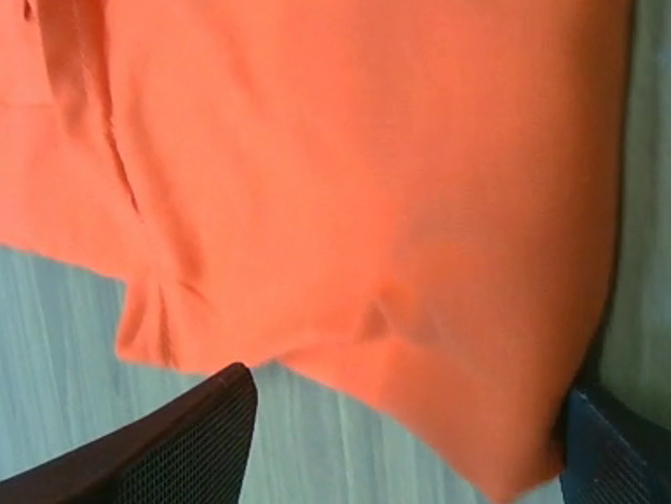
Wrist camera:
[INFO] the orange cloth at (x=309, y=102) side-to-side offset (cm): left: 2.2
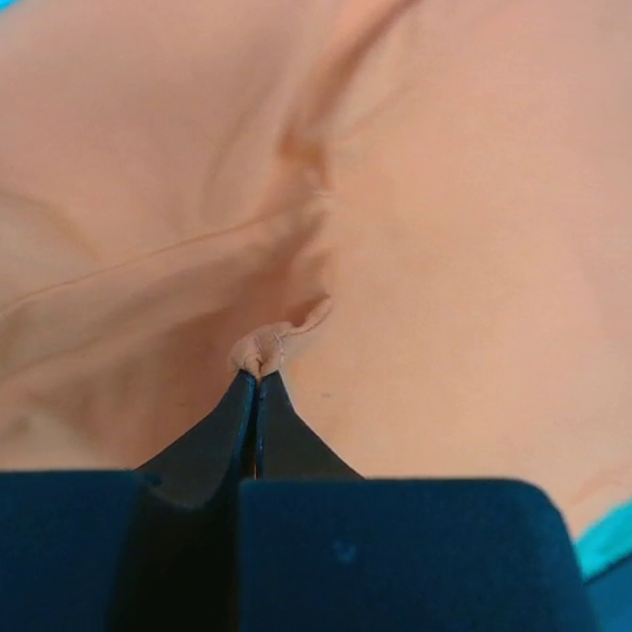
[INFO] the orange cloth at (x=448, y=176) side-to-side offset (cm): right: 7.0
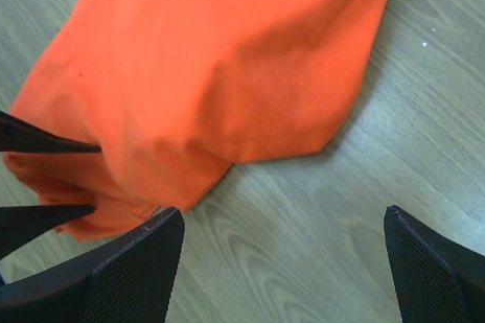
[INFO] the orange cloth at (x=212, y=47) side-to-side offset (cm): left: 4.2
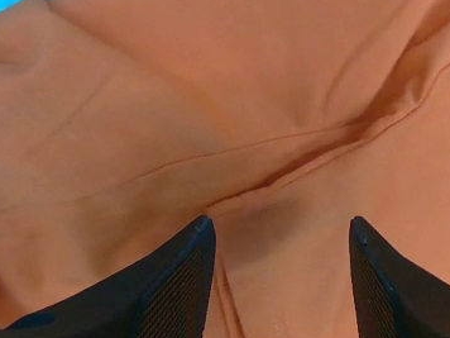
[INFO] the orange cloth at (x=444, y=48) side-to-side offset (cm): right: 5.7
